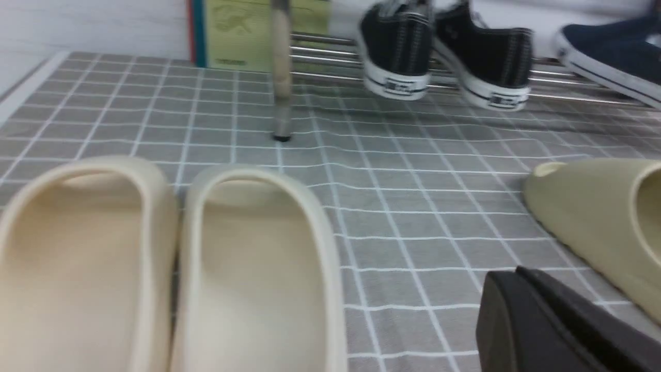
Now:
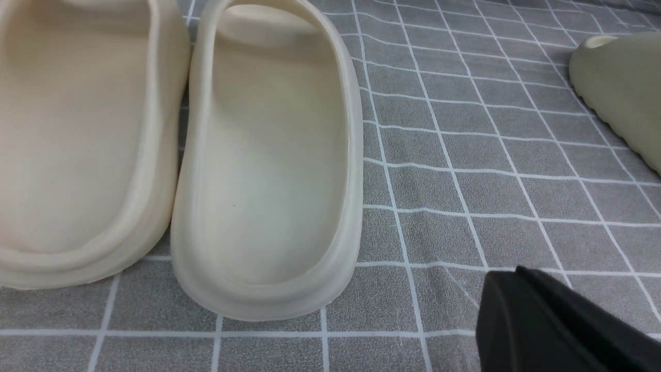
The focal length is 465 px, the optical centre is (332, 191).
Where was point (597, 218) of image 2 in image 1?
hidden
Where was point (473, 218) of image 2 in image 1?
[455, 357]
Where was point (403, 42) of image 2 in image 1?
[371, 185]
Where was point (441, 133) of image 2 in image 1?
[415, 271]
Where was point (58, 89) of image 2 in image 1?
[57, 269]
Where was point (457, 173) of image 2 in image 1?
[435, 311]
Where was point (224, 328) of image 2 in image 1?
out of view
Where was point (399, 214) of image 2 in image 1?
[384, 360]
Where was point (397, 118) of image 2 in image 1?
[373, 260]
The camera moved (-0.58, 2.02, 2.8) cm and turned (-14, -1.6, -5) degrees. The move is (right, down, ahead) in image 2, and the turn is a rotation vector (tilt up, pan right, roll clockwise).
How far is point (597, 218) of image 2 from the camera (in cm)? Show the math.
Match in image 1: hidden, so can't triangulate
Estimated depth ≈ 30.2 cm
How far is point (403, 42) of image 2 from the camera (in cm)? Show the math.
Match in image 1: (371, 185)
Lens distortion: small
Without the rotation = (371, 185) rotated by (14, 1.6, 5) degrees = (391, 73)
Disparity in y = 73 − 42 = 31 px
Pixels from centre = 73 − 191 = -118 px
Depth = (focal length × move down − pixels from centre × move ahead) ÷ disparity = (465 × 2.02 − (-118) × 2.8) ÷ 31 = (939.3 − (-330.4)) ÷ 31 = 1269.7 ÷ 31 = 41.0 cm
